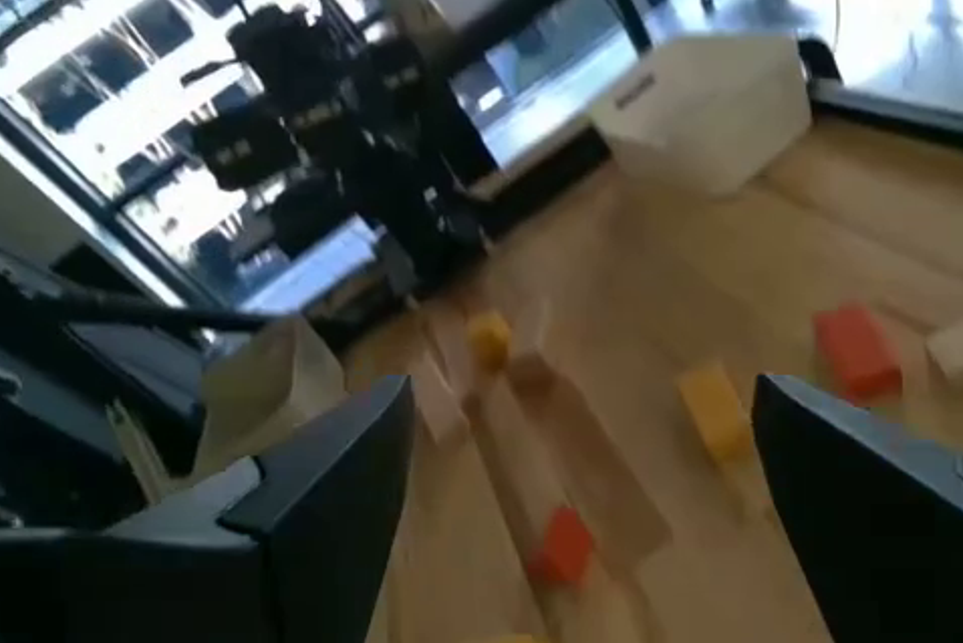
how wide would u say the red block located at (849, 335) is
Around 3.2cm across.
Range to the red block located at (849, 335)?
37.4cm.
